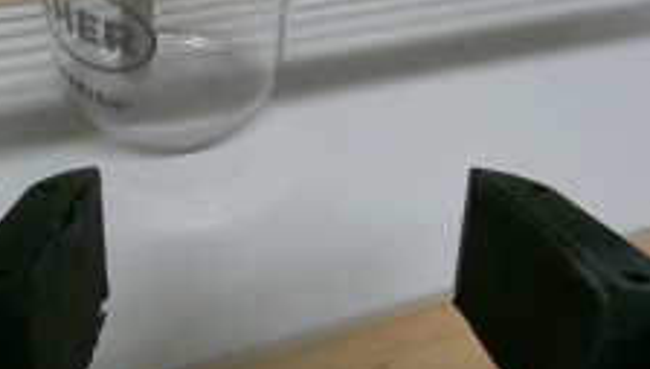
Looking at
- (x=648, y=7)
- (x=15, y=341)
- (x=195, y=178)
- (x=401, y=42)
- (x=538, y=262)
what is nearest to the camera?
(x=15, y=341)

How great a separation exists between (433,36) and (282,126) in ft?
0.260

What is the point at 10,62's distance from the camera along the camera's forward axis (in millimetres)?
199

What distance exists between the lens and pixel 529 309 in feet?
0.290

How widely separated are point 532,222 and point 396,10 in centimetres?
18.2

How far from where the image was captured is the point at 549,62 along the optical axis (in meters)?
0.253

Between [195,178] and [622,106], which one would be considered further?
[622,106]

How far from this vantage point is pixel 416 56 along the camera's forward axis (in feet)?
0.785

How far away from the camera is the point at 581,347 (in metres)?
0.078

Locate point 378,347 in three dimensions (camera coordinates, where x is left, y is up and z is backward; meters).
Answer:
(-0.014, -0.047, -0.186)

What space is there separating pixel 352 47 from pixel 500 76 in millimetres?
55

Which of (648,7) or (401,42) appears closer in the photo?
(401,42)

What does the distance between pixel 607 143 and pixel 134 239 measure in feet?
0.535

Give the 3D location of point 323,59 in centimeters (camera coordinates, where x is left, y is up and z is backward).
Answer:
(0.1, 4.5, -22.9)

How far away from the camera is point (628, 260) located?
0.079 m

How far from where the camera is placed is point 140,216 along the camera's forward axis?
0.174 m

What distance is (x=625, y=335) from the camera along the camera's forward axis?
75 mm
